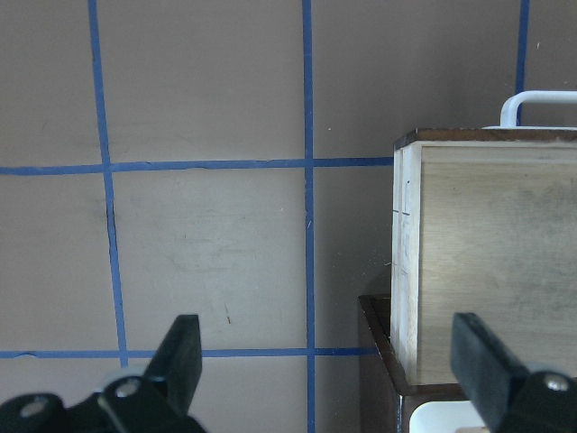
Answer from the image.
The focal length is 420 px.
Input: Compute the depth of pixel (559, 183) in camera coordinates.
Output: ~14.5 in
Input: I want to know how far pixel (559, 183) is from pixel (123, 74).
Output: ~18.0 in
Input: Depth ordering question: pixel (338, 69) in front of pixel (439, 329) relative to the camera? (Y/N)
Output: N
